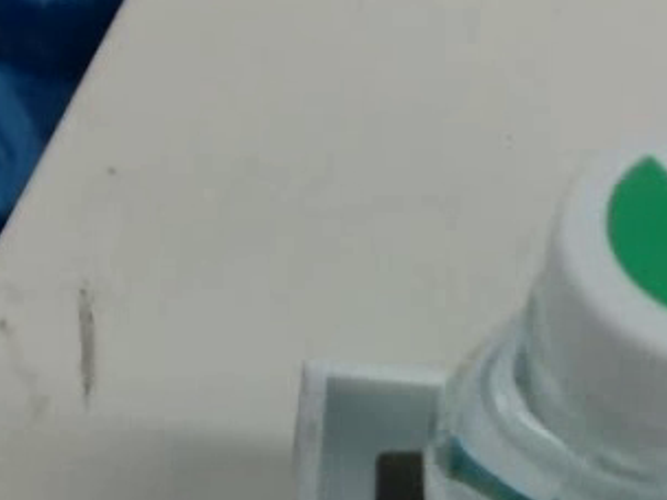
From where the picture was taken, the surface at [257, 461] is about 12.5 in away.
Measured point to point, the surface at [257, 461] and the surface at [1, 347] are 2.7 in apart.
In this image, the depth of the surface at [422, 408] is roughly 9.5 in.
